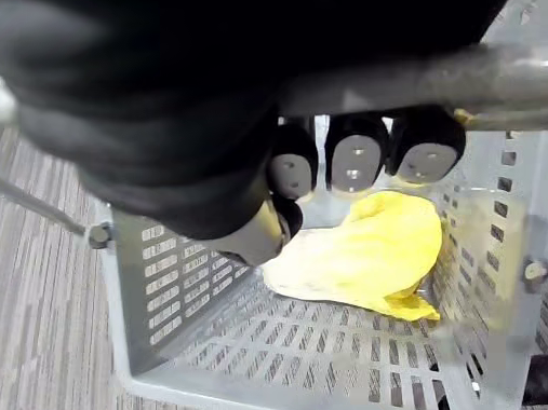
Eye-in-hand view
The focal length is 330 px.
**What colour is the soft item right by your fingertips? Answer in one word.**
yellow

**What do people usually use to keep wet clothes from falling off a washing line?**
clothes pegs

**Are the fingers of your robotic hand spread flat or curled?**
curled

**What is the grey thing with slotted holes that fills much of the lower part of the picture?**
a plastic basket

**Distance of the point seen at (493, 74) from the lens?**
6.3 centimetres.

